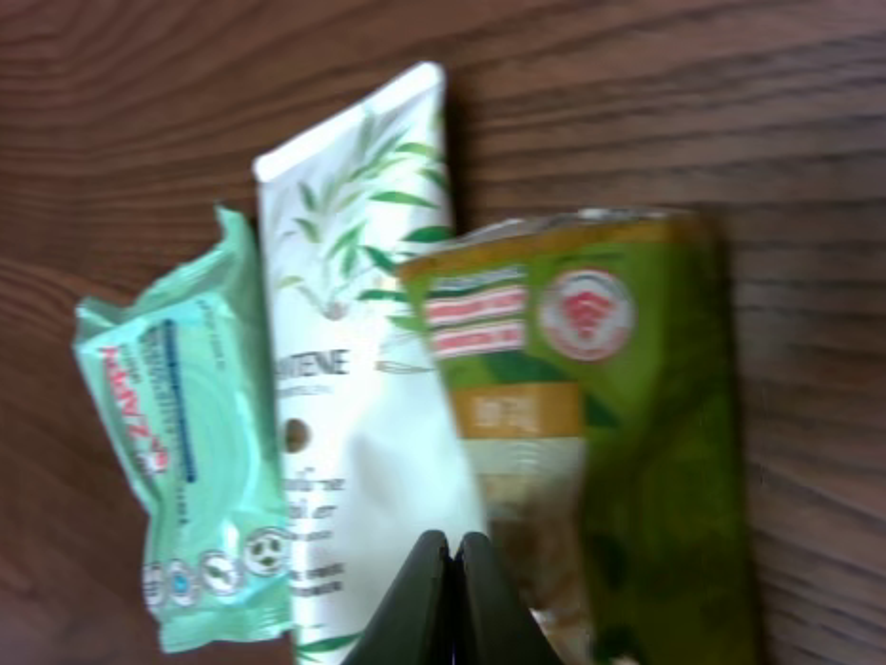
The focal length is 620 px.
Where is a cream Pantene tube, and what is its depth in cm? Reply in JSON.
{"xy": [352, 181], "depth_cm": 15.0}
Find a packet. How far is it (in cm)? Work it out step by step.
Location: (172, 352)
Opposite edges: (162, 278), (207, 642)
Apparent span = √((207 - 162)² + (642 - 278)²) = 367 px
Actual span ≈ 11.7 cm
Depth = focal length · actual span / apparent span = 620 · 11.7 / 367 = 19.8 cm
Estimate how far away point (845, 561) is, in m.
0.124
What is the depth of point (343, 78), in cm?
17.8
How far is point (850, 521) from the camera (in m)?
0.122
